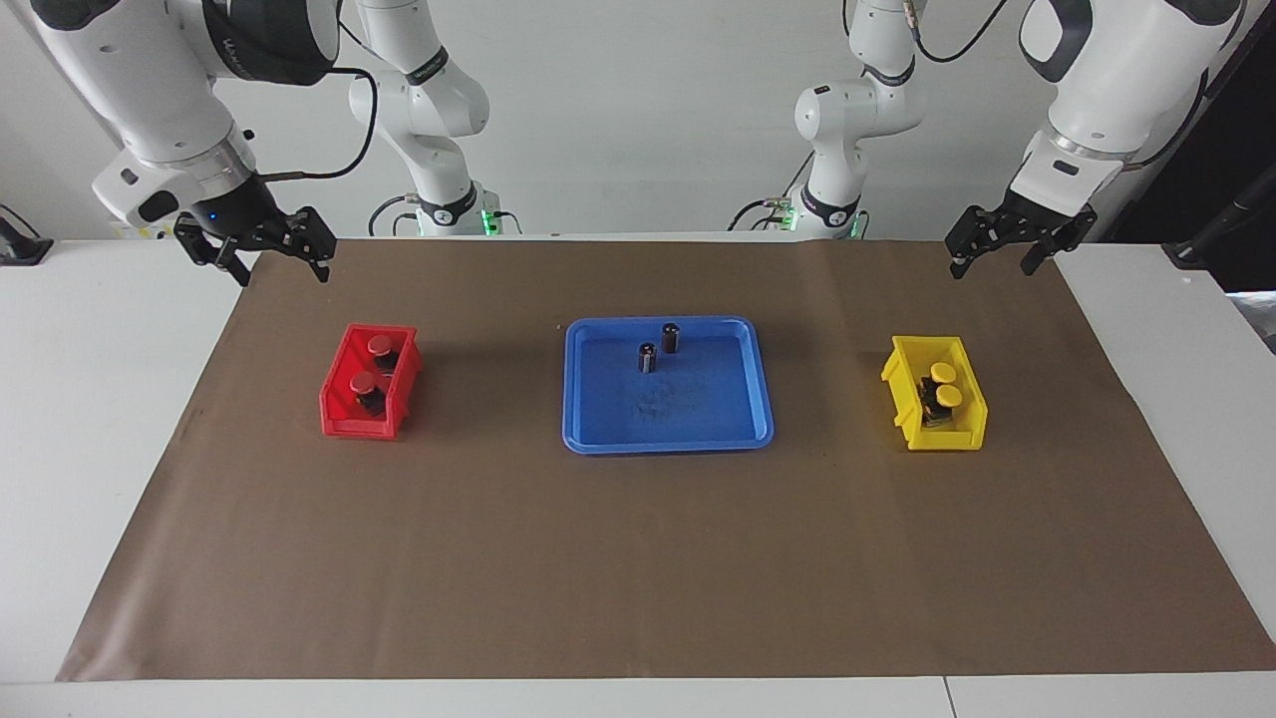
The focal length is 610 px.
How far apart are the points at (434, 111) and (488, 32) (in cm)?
56.0
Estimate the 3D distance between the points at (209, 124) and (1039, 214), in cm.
80.5
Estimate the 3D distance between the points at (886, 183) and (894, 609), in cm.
148.9
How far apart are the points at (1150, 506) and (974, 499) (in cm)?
27.8
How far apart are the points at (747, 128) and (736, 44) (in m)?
0.252
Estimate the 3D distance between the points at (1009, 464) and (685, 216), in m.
1.308
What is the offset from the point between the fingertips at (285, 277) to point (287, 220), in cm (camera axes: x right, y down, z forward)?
4.9, -5.0, -8.1
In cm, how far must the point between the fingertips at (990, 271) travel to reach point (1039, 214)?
13.3
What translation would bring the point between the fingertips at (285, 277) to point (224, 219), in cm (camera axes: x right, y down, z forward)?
1.8, -3.9, -13.5
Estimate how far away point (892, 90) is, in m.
1.093
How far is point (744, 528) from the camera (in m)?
0.900
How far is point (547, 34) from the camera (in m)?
1.521
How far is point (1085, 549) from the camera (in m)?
0.893
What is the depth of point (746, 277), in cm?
119.4
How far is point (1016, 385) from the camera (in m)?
1.056
